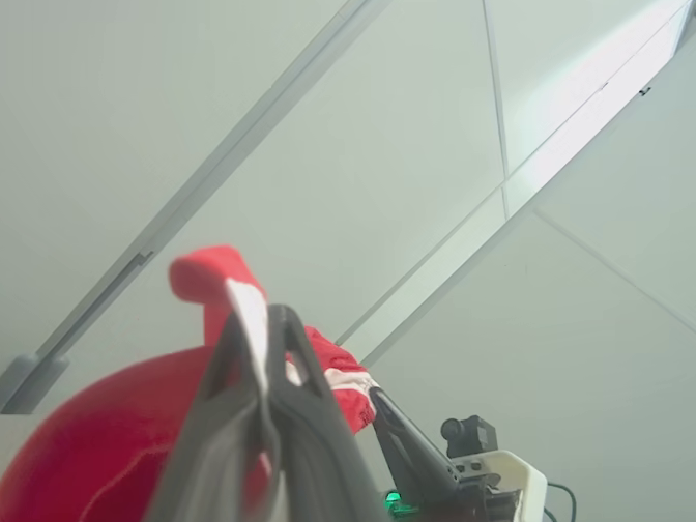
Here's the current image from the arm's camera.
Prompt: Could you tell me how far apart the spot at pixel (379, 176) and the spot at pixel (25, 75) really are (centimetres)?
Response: 72 cm or so.

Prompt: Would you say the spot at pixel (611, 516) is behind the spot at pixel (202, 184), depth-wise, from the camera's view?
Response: yes

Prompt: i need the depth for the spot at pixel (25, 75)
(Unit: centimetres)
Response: About 50 cm from the camera.

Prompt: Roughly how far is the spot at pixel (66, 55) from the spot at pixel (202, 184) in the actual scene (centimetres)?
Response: Approximately 31 cm.

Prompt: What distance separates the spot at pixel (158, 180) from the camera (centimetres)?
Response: Maybe 74 cm.

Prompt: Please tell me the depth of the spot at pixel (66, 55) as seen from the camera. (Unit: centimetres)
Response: Maybe 52 cm.

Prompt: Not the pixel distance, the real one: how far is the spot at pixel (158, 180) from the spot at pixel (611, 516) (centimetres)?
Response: Somewhere around 126 cm.

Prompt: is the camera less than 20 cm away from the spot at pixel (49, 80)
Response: no

